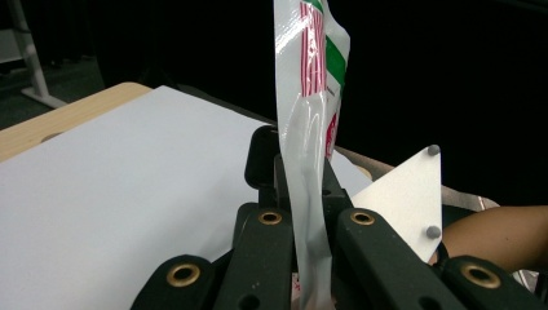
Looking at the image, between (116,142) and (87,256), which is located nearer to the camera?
(87,256)

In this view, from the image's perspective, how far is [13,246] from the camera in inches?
11.77

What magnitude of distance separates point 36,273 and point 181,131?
295mm

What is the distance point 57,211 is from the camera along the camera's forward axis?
0.342 m

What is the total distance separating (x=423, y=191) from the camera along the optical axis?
6.28 inches

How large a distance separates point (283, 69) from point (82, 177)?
0.408 m

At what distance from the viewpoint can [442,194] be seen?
151.5 cm

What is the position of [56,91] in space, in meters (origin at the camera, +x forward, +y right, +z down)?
(1.718, -1.348, -0.395)

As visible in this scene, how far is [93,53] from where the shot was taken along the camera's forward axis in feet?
6.989

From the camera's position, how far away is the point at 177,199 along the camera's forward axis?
392mm

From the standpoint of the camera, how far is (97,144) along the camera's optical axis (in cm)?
44.8

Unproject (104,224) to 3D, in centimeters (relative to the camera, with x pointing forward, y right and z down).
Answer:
(34.0, -20.8, 8.5)

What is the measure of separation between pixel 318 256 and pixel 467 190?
56.88 inches

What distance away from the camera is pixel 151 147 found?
466mm

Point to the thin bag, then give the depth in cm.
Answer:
[310,71], 9.2 cm

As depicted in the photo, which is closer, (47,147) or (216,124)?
(47,147)

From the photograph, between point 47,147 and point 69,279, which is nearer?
point 69,279
